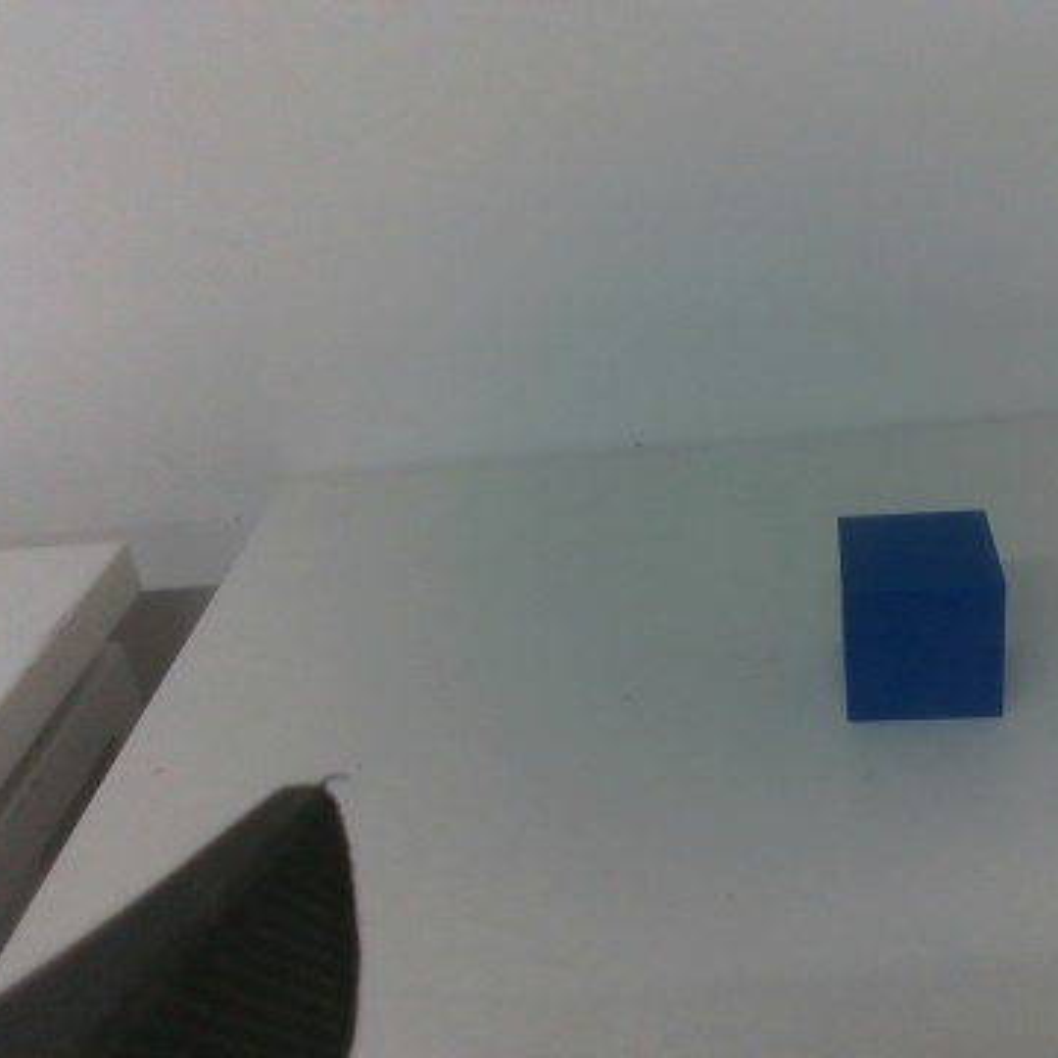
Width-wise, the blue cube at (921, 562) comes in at 4.8 centimetres.
